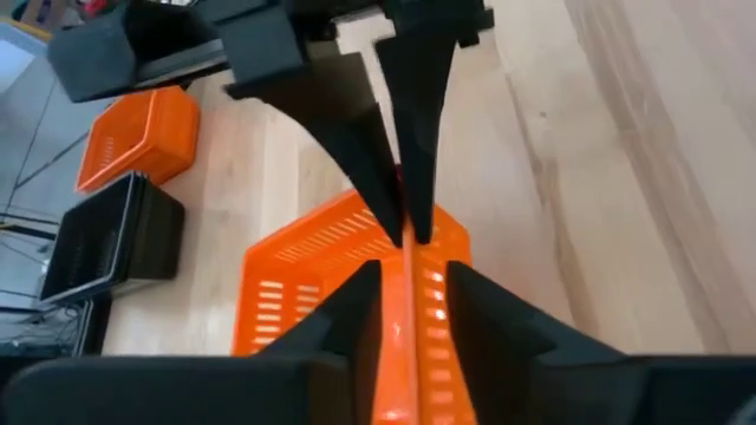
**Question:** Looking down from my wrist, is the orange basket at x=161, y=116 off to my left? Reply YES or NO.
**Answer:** YES

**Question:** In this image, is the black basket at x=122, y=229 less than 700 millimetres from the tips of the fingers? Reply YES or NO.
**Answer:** YES

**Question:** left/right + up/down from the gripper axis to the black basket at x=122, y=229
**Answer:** 252 millimetres to the left, then 77 millimetres down

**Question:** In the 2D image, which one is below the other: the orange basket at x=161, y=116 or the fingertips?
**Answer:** the fingertips

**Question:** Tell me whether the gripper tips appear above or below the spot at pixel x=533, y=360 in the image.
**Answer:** above

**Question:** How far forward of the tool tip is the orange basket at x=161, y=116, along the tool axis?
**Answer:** 338 millimetres

